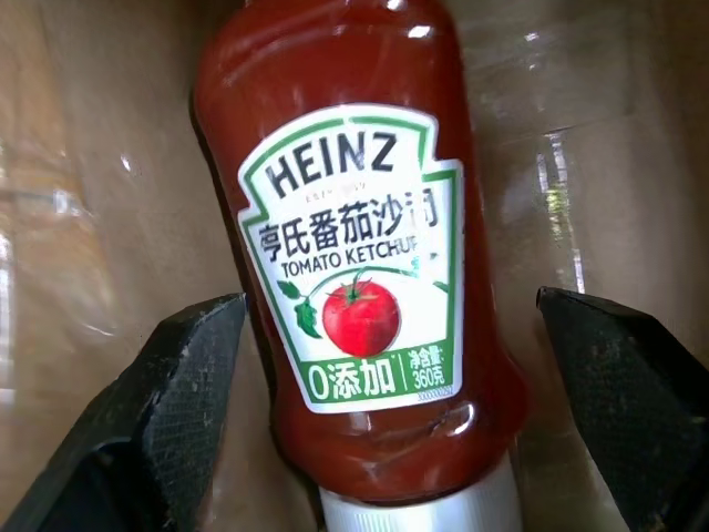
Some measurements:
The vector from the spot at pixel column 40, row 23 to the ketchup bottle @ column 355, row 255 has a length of 3.2 inches.
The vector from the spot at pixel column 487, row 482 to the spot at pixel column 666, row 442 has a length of 1.7 inches.
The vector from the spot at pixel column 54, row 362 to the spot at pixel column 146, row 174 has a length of 1.8 inches.
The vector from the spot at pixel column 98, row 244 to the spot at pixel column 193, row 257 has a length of 0.9 inches.
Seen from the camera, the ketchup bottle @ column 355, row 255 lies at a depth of 3.4 inches.
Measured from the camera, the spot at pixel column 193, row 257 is 4.3 inches away.
